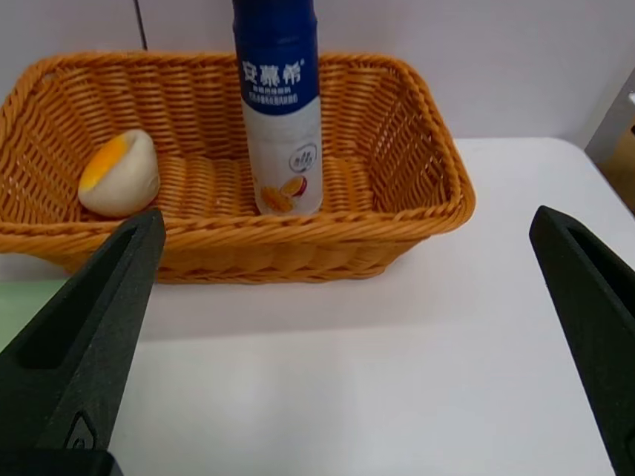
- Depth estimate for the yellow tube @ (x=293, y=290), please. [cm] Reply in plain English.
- No yellow tube in view, so I can't say.
- Tell me the distance between the surface at (x=572, y=396) and the surface at (x=259, y=374). [cm] Reply in plain English.
- The real-world distance between the surface at (x=572, y=396) and the surface at (x=259, y=374) is approximately 20 centimeters.
- What depth does the camera see the orange basket @ (x=212, y=241) at? [cm] Reply in plain English.
- The orange basket @ (x=212, y=241) has a depth from the camera of 26 centimeters.
